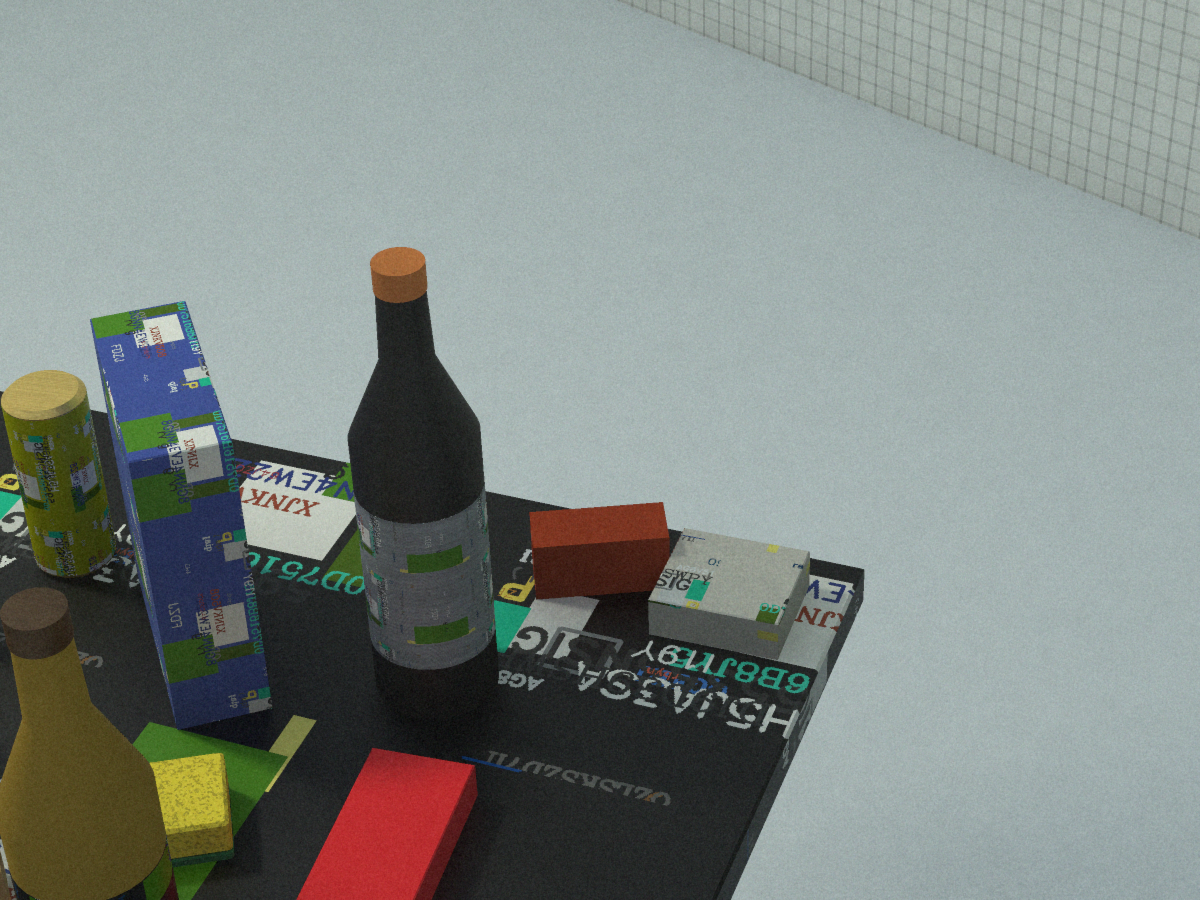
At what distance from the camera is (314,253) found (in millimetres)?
3643

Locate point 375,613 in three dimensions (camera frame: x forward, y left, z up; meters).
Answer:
(1.427, 0.133, -0.097)

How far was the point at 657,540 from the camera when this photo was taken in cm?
152.4

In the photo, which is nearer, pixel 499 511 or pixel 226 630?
pixel 226 630

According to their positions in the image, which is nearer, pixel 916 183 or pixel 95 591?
pixel 95 591

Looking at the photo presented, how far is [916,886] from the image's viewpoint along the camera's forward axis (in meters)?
2.569

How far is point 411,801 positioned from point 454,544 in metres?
0.148

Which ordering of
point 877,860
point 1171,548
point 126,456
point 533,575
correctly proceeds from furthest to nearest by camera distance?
1. point 1171,548
2. point 877,860
3. point 533,575
4. point 126,456

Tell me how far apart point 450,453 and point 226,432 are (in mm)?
127

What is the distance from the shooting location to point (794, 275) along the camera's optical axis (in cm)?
355.0

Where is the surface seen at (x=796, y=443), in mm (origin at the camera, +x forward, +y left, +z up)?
(3215, -262, 9)

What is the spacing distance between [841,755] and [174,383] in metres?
1.485

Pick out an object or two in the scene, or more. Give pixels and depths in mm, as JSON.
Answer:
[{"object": "block", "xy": [598, 550], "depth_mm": 1524}]

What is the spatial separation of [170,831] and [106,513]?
29.1 centimetres

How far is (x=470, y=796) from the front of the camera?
138.7 centimetres

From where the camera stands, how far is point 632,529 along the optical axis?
153.1 centimetres

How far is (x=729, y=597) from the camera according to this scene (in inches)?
58.80

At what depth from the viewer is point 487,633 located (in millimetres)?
1445
